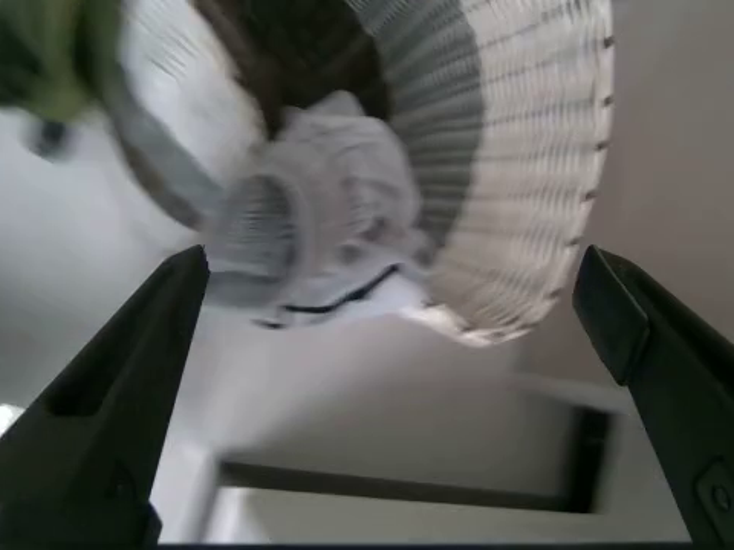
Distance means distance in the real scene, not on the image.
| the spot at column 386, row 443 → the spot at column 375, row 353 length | 16.1 cm |
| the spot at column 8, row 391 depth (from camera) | 57.8 cm |
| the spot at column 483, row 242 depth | 47.5 cm |
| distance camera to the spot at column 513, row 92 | 47.4 cm |
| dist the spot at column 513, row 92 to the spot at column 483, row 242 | 14.6 cm |
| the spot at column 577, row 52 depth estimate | 41.1 cm |
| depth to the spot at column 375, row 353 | 82.7 cm |
